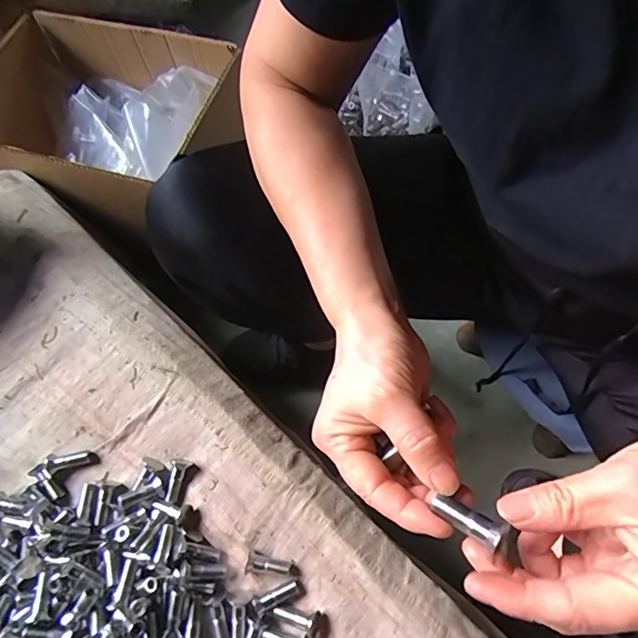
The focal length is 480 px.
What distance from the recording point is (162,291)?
806 millimetres

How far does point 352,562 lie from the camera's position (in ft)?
1.225

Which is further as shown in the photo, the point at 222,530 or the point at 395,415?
the point at 222,530

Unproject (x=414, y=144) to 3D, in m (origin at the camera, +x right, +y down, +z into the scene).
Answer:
(0.097, -0.177, 0.486)

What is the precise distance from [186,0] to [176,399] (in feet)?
2.927

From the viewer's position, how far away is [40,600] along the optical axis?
371 millimetres

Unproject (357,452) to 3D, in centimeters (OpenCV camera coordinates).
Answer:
(2.0, 6.9, 24.9)

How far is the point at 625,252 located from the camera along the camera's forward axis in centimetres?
24.4

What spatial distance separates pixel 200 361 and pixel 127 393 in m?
0.072

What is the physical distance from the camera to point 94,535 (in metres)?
0.403

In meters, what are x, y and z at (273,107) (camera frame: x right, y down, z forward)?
(-0.031, -0.145, 0.328)

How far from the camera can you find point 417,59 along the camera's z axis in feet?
0.871

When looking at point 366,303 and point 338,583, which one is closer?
point 366,303

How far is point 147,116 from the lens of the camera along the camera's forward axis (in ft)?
2.330

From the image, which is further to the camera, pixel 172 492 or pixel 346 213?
pixel 172 492

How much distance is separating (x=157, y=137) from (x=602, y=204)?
2.101 ft

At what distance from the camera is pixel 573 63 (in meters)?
0.212

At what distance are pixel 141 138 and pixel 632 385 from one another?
0.667m

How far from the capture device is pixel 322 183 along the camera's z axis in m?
0.309

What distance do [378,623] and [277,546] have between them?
9.5cm

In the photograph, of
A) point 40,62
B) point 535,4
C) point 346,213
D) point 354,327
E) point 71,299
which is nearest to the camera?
point 535,4

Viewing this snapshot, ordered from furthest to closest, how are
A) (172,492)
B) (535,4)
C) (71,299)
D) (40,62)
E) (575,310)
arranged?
(40,62)
(71,299)
(172,492)
(575,310)
(535,4)

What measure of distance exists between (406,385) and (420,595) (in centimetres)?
22.0
